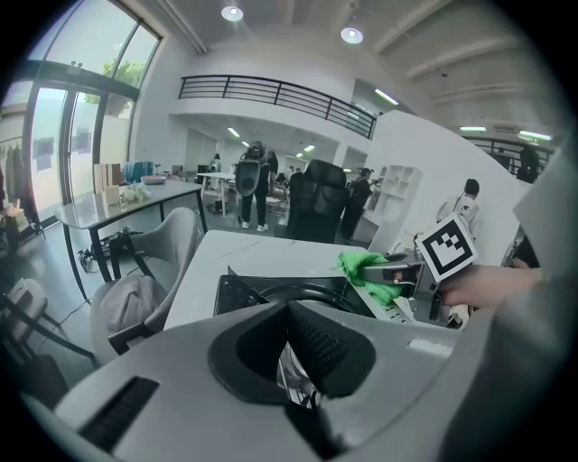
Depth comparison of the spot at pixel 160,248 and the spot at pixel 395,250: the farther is the spot at pixel 395,250.
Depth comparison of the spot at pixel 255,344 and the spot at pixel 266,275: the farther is the spot at pixel 266,275.
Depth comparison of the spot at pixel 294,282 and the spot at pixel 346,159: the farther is the spot at pixel 346,159.
